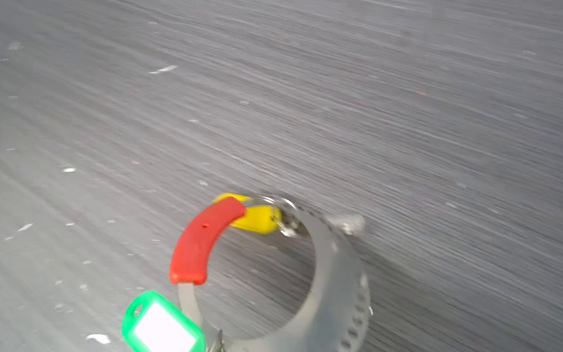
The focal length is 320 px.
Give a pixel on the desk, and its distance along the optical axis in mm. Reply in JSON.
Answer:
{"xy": [453, 73], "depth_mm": 269}

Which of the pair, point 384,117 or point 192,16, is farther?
point 192,16

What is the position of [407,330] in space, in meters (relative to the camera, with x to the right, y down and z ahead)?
(0.068, 0.083, 0.198)

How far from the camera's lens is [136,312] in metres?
0.112

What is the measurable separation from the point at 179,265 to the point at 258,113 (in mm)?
149

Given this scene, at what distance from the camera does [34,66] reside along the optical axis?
0.290 meters

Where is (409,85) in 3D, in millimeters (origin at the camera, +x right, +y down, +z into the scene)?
(84, -57, 266)

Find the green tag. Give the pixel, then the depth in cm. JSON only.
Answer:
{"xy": [162, 339], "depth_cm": 10.5}

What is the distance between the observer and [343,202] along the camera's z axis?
0.230 meters

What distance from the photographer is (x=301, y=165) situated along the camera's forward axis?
0.791 feet

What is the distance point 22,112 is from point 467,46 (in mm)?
372

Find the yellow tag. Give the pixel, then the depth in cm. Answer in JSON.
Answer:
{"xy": [259, 218], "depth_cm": 21.5}

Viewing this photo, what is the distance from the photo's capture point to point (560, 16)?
11.28 inches

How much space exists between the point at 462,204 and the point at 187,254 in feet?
0.566

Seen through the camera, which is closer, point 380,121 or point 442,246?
point 442,246

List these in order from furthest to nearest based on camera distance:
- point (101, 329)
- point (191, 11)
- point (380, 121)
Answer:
point (191, 11)
point (380, 121)
point (101, 329)

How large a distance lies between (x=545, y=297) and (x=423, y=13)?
198 mm

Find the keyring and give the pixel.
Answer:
(329, 322)

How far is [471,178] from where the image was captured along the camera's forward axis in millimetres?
237

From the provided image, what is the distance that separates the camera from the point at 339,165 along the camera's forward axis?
24.1 cm

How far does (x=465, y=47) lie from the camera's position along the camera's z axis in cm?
27.9
